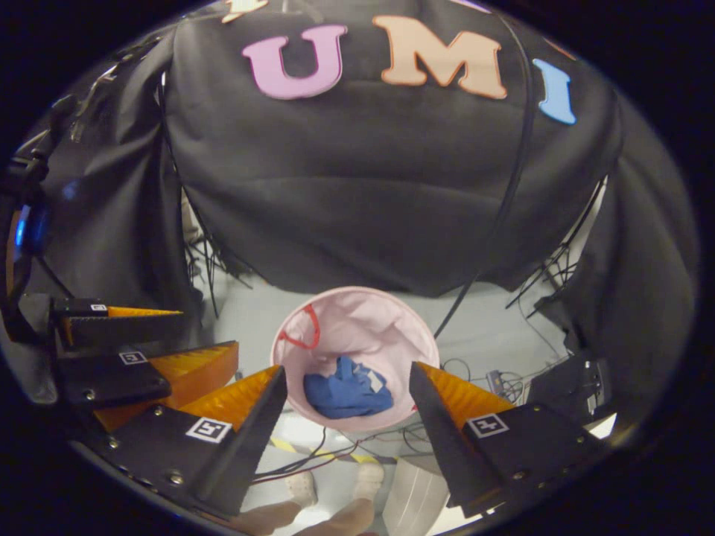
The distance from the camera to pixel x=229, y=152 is 48.8 cm.
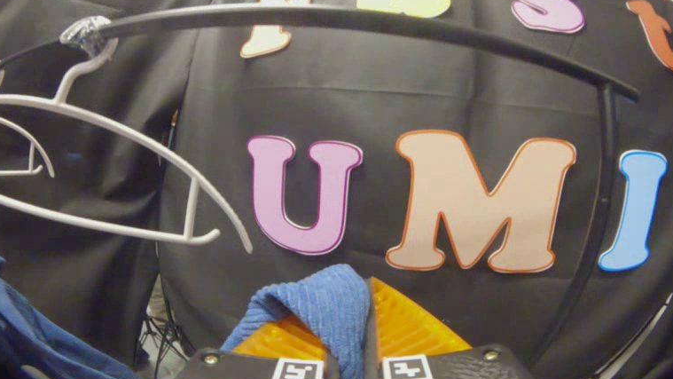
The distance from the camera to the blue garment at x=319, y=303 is 10.4 cm.
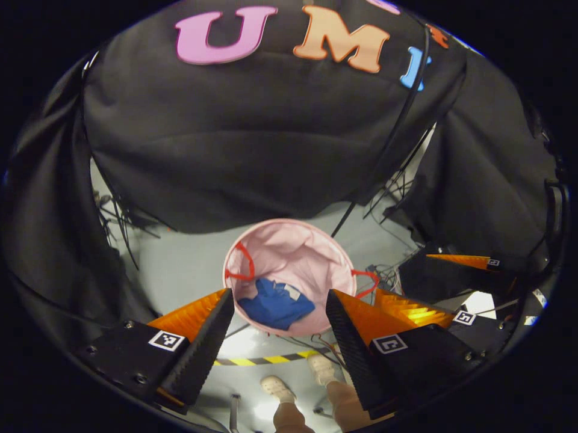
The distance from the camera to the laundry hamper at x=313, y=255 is 65.6 cm.
